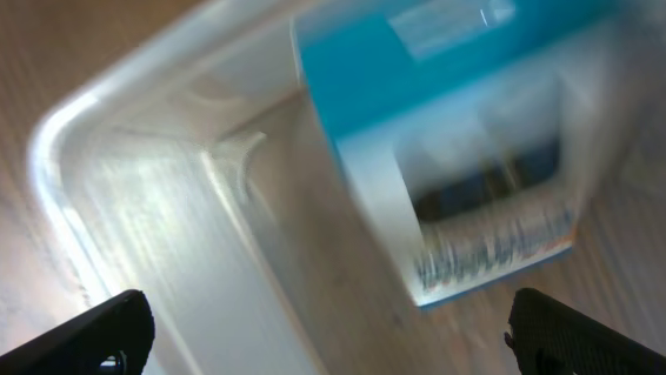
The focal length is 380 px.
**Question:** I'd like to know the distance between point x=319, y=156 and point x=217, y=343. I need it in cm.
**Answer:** 12.1 cm.

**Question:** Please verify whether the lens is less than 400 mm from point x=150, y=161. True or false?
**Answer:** True.

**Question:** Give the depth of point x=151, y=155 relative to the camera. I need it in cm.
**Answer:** 20.3 cm.

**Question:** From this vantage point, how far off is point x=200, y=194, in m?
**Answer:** 0.205 m.

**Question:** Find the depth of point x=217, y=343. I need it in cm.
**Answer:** 21.5 cm.

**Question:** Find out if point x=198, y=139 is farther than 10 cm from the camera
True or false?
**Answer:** True.

